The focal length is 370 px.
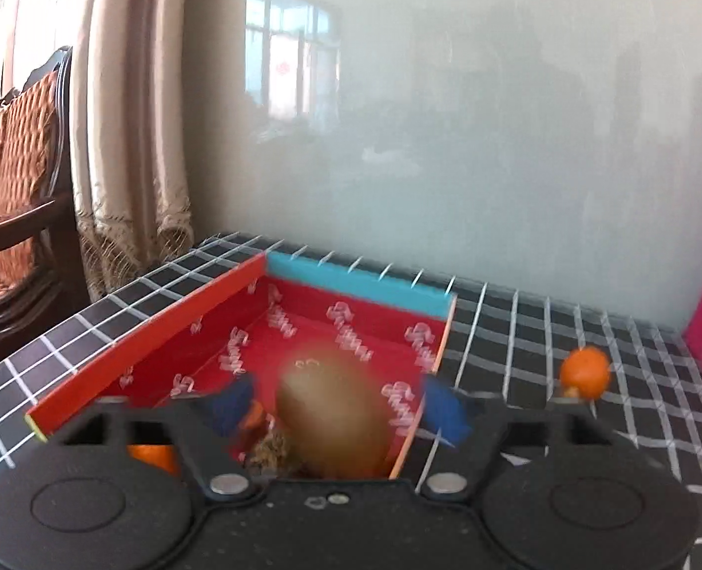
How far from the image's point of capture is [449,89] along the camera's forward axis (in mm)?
388

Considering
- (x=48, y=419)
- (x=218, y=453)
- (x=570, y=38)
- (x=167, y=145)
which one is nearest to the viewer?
(x=218, y=453)

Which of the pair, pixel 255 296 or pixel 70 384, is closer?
pixel 70 384

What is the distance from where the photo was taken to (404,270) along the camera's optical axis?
45.2cm

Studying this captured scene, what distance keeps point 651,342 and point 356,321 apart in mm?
346

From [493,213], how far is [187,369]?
37.5 centimetres

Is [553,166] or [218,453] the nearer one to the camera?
[218,453]

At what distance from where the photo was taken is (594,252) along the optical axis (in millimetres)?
385

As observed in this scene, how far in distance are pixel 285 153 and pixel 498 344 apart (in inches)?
15.19

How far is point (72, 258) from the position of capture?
0.57m

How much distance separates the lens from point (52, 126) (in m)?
0.50

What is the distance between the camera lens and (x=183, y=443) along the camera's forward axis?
65mm

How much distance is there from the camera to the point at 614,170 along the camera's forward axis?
0.34 meters

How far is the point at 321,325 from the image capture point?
1.055 feet

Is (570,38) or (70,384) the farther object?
(570,38)

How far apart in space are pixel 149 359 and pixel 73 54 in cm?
55.7

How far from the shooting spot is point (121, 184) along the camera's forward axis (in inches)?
18.96

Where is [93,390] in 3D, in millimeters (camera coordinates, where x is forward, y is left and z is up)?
(167, 146, -60)

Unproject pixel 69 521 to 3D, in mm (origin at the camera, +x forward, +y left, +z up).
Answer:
(35, 43, -36)

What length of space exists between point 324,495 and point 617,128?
0.47m

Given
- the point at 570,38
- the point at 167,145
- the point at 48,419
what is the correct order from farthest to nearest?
the point at 167,145, the point at 570,38, the point at 48,419

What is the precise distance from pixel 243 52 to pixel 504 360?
1.774ft

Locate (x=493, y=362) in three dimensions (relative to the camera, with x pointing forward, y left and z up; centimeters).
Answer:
(29.4, -12.2, -6.5)
